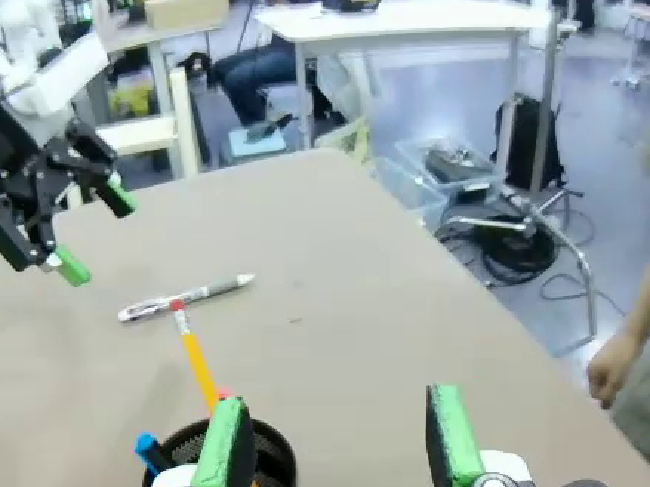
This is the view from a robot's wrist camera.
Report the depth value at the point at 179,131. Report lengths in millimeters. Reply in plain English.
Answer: The point at 179,131 has a depth from the camera of 1500 millimeters.
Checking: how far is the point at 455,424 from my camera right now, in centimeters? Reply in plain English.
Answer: The point at 455,424 appears at a camera distance of 11.6 centimeters.
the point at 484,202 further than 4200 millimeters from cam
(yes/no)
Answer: no
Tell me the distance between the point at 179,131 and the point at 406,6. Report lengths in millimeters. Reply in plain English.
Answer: The estimated distance from the point at 406,6 to the point at 179,131 is 1173 millimeters.
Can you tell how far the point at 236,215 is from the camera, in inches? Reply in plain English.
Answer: The point at 236,215 has a depth from the camera of 26.1 inches.
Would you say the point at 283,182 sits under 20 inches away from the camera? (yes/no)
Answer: no
